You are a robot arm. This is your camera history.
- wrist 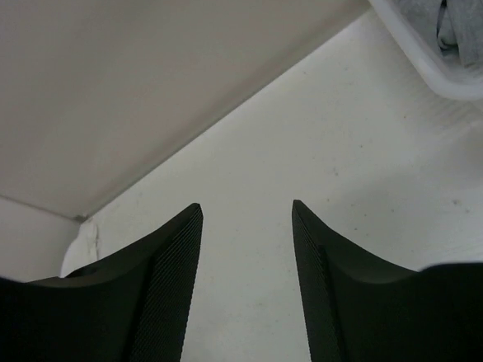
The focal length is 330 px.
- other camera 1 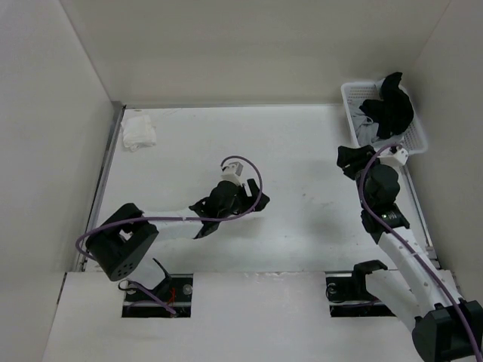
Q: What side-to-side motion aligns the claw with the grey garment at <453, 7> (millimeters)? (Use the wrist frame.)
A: 199 millimetres to the right, roughly.
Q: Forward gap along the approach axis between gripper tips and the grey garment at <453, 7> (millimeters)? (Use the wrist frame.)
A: Around 238 millimetres to go.
